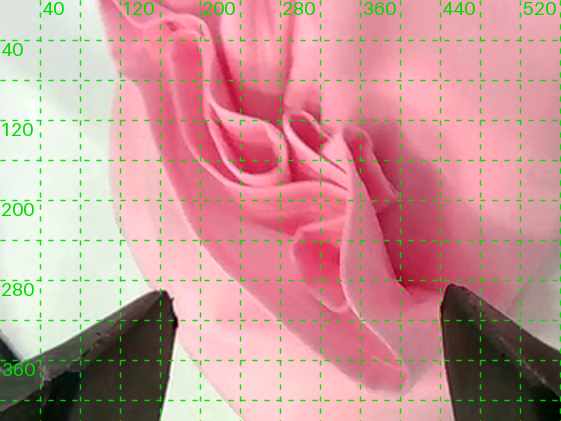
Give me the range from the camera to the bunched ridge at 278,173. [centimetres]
approx. 22.4 cm

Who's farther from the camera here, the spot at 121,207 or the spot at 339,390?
the spot at 121,207

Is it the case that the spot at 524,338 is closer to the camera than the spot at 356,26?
yep

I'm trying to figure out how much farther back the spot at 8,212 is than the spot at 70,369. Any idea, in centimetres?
approx. 46.3 cm

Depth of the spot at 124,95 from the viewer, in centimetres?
approx. 30.6 cm

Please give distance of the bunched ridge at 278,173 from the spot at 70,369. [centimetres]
approx. 13.5 cm

